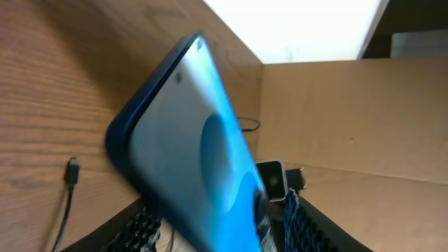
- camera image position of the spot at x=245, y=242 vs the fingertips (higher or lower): Lower.
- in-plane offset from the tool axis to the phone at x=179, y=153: Left 15 mm and up 30 mm.
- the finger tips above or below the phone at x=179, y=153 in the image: Below.
